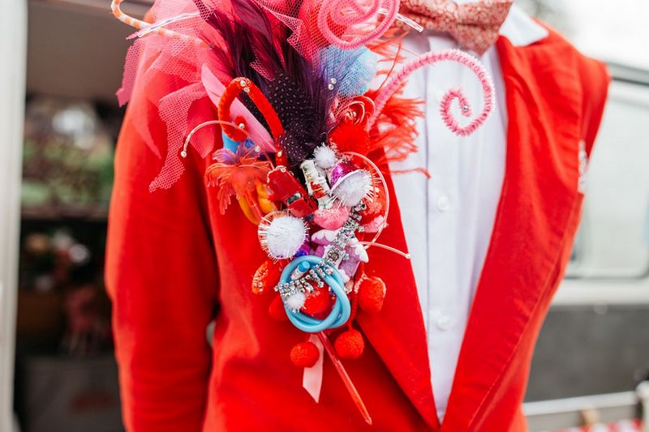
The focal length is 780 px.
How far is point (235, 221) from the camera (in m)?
0.608
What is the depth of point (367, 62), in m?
0.551
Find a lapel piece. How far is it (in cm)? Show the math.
Pixel: (523, 218)
Opposite edges: (468, 429), (562, 40)
Size in the image = √((562 − 468)² + (429 − 40)²) = 400 px
Physical size ≈ 32.9 cm
Distance = focal length × physical size ÷ size in the image = 780 × 32.9 ÷ 400 = 64.2 cm
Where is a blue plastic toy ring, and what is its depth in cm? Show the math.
Pixel: (333, 284)
Opposite edges: (303, 256), (330, 327)
Size in the image = √((330 − 303)² + (327 − 256)²) = 76 px
Physical size ≈ 5.4 cm
Distance = focal length × physical size ÷ size in the image = 780 × 5.4 ÷ 76 = 55.4 cm
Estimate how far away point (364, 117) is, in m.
0.567
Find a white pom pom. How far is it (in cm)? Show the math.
Pixel: (281, 235)
Opposite edges: (259, 236), (306, 233)
Size in the image = √((306 − 259)² + (236 − 233)²) = 47 px
Physical size ≈ 3.2 cm
Distance = focal length × physical size ÷ size in the image = 780 × 3.2 ÷ 47 = 53.1 cm
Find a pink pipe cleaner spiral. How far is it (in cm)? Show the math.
Pixel: (449, 95)
Opposite edges: (385, 83), (492, 96)
Size in the image = √((492 − 385)² + (96 − 83)²) = 108 px
Physical size ≈ 7.7 cm
Distance = focal length × physical size ÷ size in the image = 780 × 7.7 ÷ 108 = 55.6 cm
